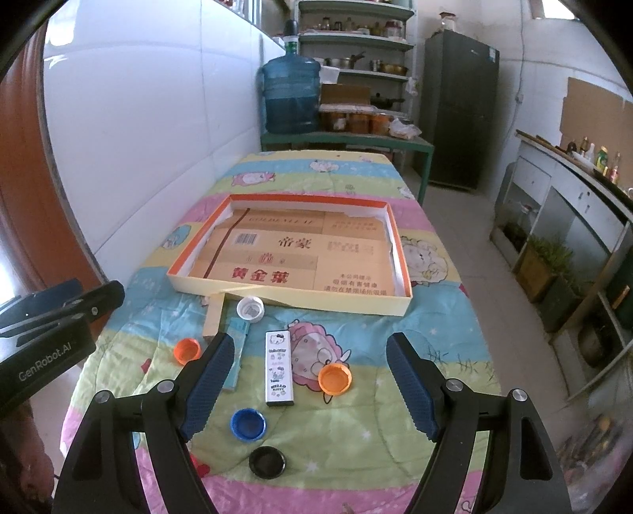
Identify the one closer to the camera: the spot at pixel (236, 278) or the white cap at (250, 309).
the white cap at (250, 309)
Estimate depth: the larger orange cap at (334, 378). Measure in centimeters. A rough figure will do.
21 centimeters
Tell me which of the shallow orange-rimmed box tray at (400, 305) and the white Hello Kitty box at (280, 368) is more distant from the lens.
the shallow orange-rimmed box tray
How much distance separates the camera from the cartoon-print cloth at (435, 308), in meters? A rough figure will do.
0.28 meters
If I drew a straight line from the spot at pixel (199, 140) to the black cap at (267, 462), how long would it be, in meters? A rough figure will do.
0.63 meters
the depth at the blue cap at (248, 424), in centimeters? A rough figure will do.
18 centimeters
